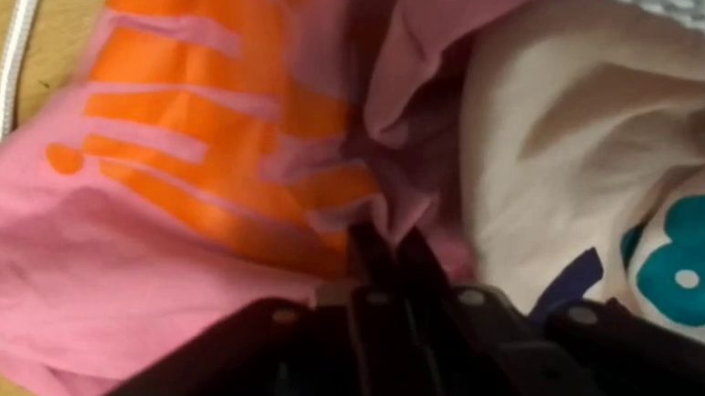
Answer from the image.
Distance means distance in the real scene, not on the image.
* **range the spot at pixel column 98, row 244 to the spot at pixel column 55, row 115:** 0.044 m
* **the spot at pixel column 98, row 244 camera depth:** 0.208 m
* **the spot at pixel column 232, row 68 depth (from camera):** 0.188 m
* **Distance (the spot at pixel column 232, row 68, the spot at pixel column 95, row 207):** 0.067 m
